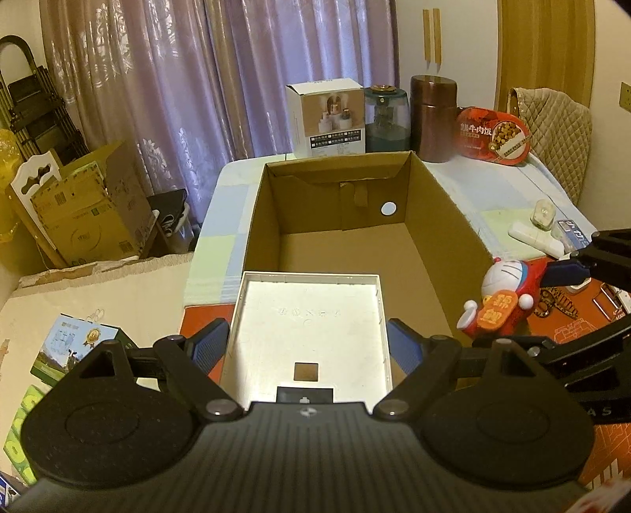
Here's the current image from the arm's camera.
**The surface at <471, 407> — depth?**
53 millimetres

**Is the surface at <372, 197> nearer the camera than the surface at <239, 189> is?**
Yep

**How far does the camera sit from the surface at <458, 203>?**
492 millimetres

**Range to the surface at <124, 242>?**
939 millimetres

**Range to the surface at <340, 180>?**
402 millimetres

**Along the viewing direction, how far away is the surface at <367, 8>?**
1042 millimetres

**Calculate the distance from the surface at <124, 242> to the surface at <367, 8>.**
1494 millimetres

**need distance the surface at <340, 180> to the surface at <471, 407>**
374 millimetres

